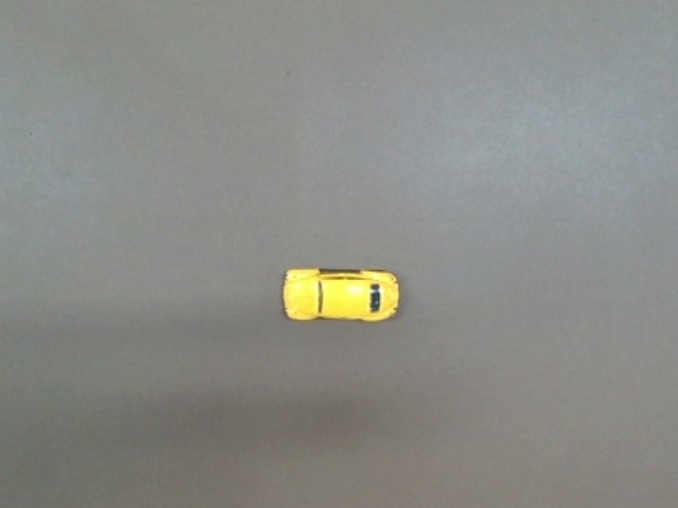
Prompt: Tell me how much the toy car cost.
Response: Can't tell from the photo.

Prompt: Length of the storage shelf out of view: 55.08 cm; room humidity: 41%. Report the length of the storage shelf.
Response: The storage shelf is 55.08 cm long.

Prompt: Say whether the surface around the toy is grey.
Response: Yes, the surface is grey.

Prompt: distance camera the yellow beetle car @ (342, 293)
Response: Approx. 0.571 m

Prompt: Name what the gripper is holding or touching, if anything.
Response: Nothing that can be seen.

